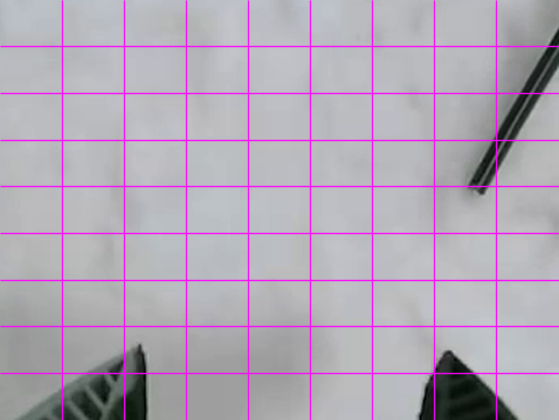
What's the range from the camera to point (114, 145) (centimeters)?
16.4
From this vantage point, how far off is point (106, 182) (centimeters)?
16.3
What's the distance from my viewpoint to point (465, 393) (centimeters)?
12.1
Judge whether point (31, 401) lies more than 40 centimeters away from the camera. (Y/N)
N.
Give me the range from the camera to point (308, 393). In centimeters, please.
15.3
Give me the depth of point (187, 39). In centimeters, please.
16.7
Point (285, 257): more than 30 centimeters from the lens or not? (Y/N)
N.
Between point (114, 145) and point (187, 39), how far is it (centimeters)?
2.9
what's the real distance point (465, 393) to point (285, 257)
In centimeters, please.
5.0
